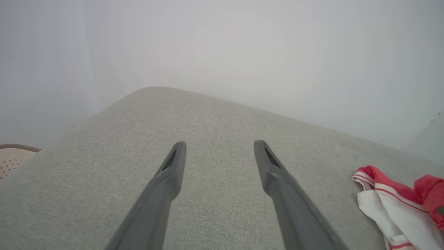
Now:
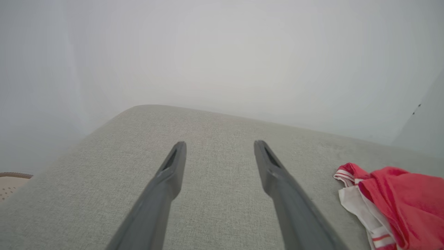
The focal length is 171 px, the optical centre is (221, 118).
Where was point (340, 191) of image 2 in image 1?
[358, 194]
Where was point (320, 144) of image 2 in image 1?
[338, 143]
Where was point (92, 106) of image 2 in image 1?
[102, 84]
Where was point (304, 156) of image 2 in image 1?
[322, 154]
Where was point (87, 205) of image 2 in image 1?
[97, 184]
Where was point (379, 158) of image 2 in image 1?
[397, 163]
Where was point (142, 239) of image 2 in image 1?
on the gripper
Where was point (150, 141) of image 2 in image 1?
[162, 124]
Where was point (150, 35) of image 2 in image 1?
[167, 13]
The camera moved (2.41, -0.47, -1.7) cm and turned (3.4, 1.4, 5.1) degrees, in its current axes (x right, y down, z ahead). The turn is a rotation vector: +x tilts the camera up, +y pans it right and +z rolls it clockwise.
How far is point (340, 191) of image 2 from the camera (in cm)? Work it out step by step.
In image 1: (358, 194)
Lens distortion: too large to triangulate
Depth by eye ≈ 27.0 cm
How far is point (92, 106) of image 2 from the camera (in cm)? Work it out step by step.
In image 1: (102, 84)
Lens distortion: small
Without the rotation = (102, 84) rotated by (-3.4, -1.4, -5.1) degrees = (95, 105)
Disparity in x = 95 − 92 = 3 px, too small to triangulate
Depth by eye ≈ 74.4 cm
